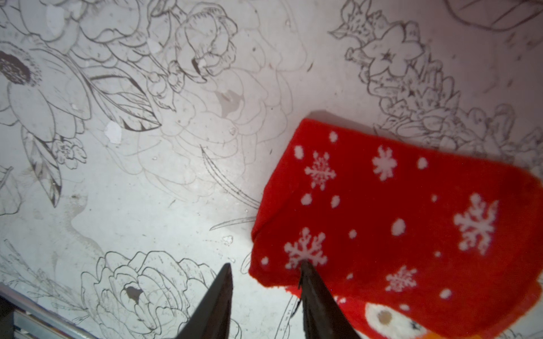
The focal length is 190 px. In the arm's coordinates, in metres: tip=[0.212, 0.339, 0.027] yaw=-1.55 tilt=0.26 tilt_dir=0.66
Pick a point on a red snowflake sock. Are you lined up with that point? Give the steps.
Red snowflake sock: pixel (415, 227)
Spot straight below the gripper: (268, 271)
Error right in the image ≈ 0.066 m
Error up in the image ≈ 0.027 m
Image right, in the arm's axes = (cos(yaw), sin(yaw)) = (cos(-1.55), sin(-1.55)) = (0.021, -1.000)
Image up, in the arm's axes = (-sin(yaw), cos(yaw)) = (1.000, 0.021)
Move = error right * image right + error up * image up = 0.066 * (0.021, -1.000) + 0.027 * (1.000, 0.021) = (0.028, -0.065) m
New position = tip + move = (0.212, 0.339) + (0.028, -0.065) = (0.240, 0.274) m
Length of the move = sqrt(0.028^2 + (-0.065)^2) = 0.071 m
Lined up (within 0.02 m)? 0.071 >= 0.02, so no
